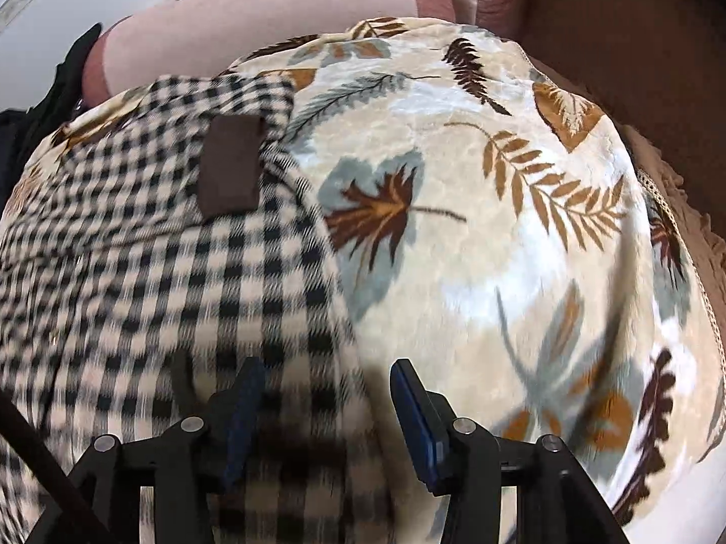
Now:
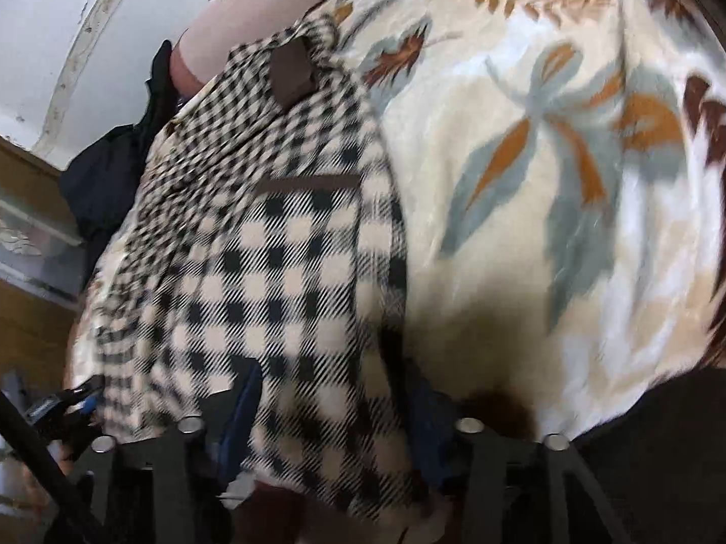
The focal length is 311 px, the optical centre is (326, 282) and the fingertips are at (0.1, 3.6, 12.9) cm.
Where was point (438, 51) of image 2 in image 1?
[435, 233]
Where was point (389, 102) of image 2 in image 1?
[370, 308]
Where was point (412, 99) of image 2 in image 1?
[404, 324]
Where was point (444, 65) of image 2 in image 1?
[446, 274]
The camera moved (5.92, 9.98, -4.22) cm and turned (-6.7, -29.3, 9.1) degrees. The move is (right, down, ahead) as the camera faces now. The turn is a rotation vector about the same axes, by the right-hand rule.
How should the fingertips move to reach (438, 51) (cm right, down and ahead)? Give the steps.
Same point in image 1: (435, 233)
Lens distortion: too large to triangulate
Estimated depth: about 16.3 cm
Right of the camera: about 7.9 cm
Down from the camera: about -16.3 cm
From the fingertips = (right, down, depth) - fingertips = (7.9, -16.3, 16.3) - (0.1, 3.6, 12.9) = (7.8, -19.9, 3.4) cm
Between the fingers? no
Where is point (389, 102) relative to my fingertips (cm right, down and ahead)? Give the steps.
Same point in image 1: (370, 308)
Lens distortion: large, but it has little effect on this depth
With the camera's turn undone = (370, 308) rotated by (6.7, 29.3, -9.1) degrees = (564, 249)
Shift in x = 564 - 389 = 175 px
Pixels from centre = 564 - 326 = 238 px
Depth = (focal length * move right - pixels from centre * move ahead) / shift = (311 * 5.92 - 238 * (-4.22)) / 175 = (1841.12 - (-1004.36)) / 175 = 2845.48 / 175 = 16.3 cm
Right of the camera: about 3.8 cm
Down from the camera: about -11.0 cm
From the fingertips = (right, down, depth) - fingertips = (3.8, -11.0, 16.3) - (0.1, 3.6, 12.9) = (3.7, -14.6, 3.4) cm
Between the fingers? no
